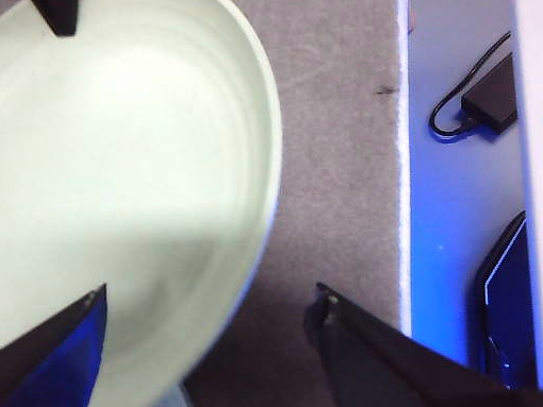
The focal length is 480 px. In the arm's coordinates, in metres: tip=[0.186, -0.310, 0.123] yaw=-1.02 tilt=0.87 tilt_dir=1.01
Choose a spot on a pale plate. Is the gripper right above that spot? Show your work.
Pale plate: pixel (109, 154)
Going straight down, the gripper lands at: (219, 304)
Error right in the picture ≈ -0.063 m
Error up in the picture ≈ 0.074 m
Picture right, in the arm's axes = (cos(yaw), sin(yaw)) = (cos(-1.02), sin(-1.02)) = (0.523, -0.852)
Picture up, in the arm's axes = (-sin(yaw), cos(yaw)) = (0.852, 0.523)
Move = error right × picture right + error up × picture up = -0.063 × (0.523, -0.852) + 0.074 × (0.852, 0.523) = (0.030, 0.092) m
Target = tip + move = (0.186, -0.310) + (0.030, 0.092) = (0.216, -0.218) m
Distance to move = √(0.030² + 0.092²) = 0.097 m
Lined up (within 0.02 m)? 0.097 ≥ 0.02, so no
